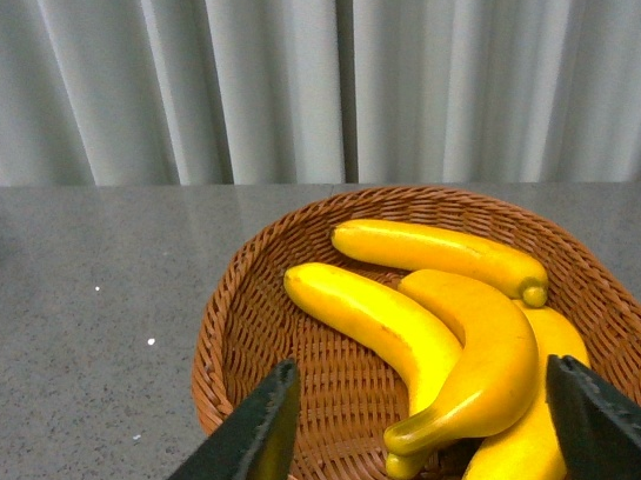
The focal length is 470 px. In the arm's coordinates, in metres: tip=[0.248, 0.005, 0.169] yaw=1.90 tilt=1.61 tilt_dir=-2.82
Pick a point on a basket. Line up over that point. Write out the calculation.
Basket: at (348, 462)
Spot straight below the gripper: below the image
Error right in the image ≈ -0.023 m
Error up in the image ≈ 0.093 m
Image right, in the arm's axes = (cos(yaw), sin(yaw)) = (cos(1.90), sin(1.90)) = (-0.323, 0.946)
Image up, in the arm's axes = (-sin(yaw), cos(yaw)) = (-0.946, -0.323)
Move = error right × image right + error up × image up = -0.023 × (-0.323, 0.946) + 0.093 × (-0.946, -0.323) = (-0.081, -0.052) m
New position = tip + move = (0.248, 0.005) + (-0.081, -0.052) = (0.167, -0.047) m
Length of the move = √((-0.081)² + (-0.052)²) = 0.096 m
Lined up to begin with (within 0.02 m)? 0.096 ≥ 0.02, so no
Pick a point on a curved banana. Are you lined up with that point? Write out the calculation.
Curved banana: at (487, 392)
Spot straight below the gripper: below the image
Error right in the image ≈ 0.044 m
Error up in the image ≈ 0.086 m
Image right, in the arm's axes = (cos(yaw), sin(yaw)) = (cos(1.90), sin(1.90)) = (-0.323, 0.946)
Image up, in the arm's axes = (-sin(yaw), cos(yaw)) = (-0.946, -0.323)
Move = error right × image right + error up × image up = 0.044 × (-0.323, 0.946) + 0.086 × (-0.946, -0.323) = (-0.096, 0.014) m
New position = tip + move = (0.248, 0.005) + (-0.096, 0.014) = (0.152, 0.019) m
Length of the move = √((-0.096)² + 0.014²) = 0.097 m
Lined up (within 0.02 m)? 0.097 ≥ 0.02, so no
